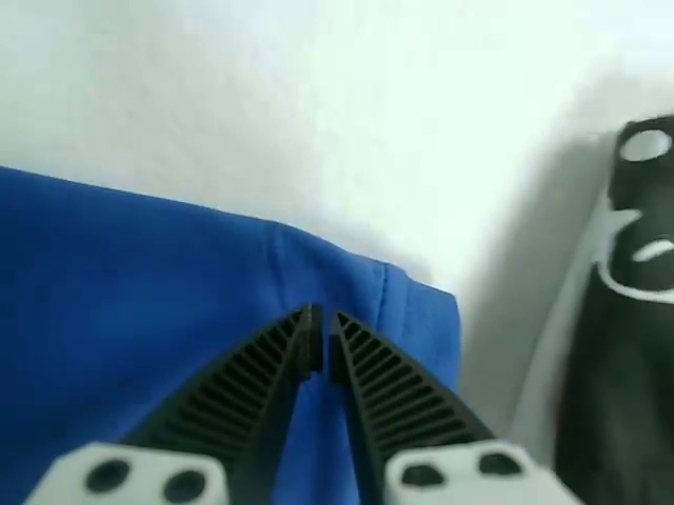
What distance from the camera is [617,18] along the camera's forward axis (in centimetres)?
15.2

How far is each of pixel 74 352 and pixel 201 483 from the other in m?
0.096

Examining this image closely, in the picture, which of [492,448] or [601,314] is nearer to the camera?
[492,448]

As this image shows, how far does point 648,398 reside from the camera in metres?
0.114

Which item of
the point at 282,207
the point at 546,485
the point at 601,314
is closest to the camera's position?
the point at 546,485

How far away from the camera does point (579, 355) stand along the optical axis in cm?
13.0

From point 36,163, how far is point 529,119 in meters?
0.156

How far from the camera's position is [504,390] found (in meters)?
0.165

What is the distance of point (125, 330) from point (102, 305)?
0.010 metres

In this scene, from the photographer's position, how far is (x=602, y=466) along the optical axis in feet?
0.373

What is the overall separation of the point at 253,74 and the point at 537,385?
0.134 m

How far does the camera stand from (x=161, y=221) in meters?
0.143

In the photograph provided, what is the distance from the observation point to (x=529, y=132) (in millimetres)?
155

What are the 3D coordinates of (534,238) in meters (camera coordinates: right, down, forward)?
(0.063, -0.005, 0.159)

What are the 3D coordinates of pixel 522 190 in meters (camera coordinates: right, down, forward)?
(0.058, -0.021, 0.157)

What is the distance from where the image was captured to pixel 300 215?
0.154 metres

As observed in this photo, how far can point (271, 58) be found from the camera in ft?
0.485

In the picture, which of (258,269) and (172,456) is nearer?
(172,456)

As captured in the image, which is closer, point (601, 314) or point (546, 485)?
point (546, 485)

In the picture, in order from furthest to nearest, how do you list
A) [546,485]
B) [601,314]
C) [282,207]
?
[282,207] > [601,314] > [546,485]

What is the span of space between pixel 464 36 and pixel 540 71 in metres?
0.027

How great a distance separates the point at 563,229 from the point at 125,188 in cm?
14.3

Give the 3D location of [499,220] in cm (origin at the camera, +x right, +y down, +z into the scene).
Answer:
(5.1, -1.1, 15.8)
